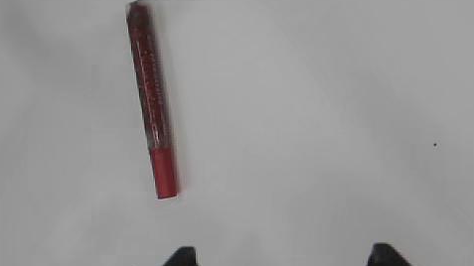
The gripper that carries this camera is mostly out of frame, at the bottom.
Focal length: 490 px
Depth reading at the red glue pen at pixel (151, 97)?
=> approximately 31.4 cm
sideways move needed to align with the red glue pen at pixel (151, 97)?
=> left by 7.9 cm
